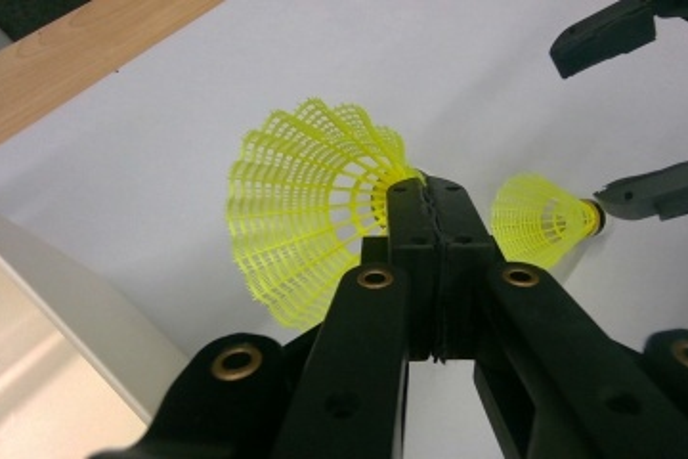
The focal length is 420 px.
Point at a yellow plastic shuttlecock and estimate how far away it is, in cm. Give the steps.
Position in the image: (543, 218)
Edges: (493, 202), (576, 242)
Apparent size = √((576 − 493)² + (242 − 202)²) = 92 px
Physical size ≈ 6.0 cm
Depth = focal length × physical size ÷ apparent size = 420 × 6.0 ÷ 92 = 27.4 cm
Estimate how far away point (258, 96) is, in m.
0.323
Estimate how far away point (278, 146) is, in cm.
15.3
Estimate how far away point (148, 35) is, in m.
0.360
